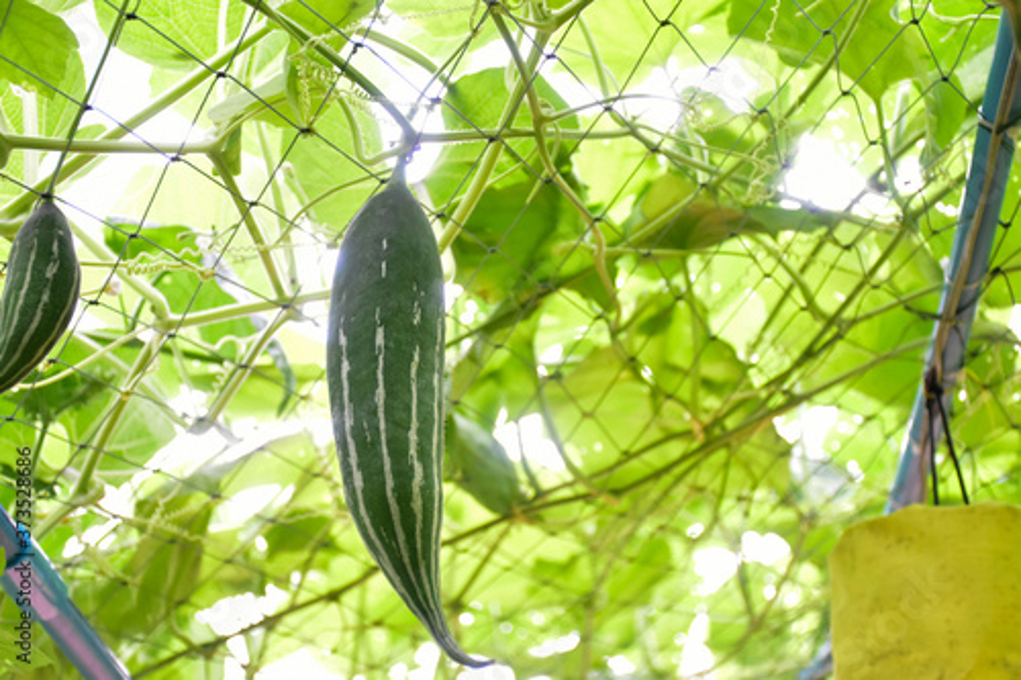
Is the hanging snake gourd at (393, 395) nearer the camera than the leaf at (707, 217), or is it the reverse?
the hanging snake gourd
Check the length of the hanging snake gourd at (393, 395). I need it in millimetres.
248 mm
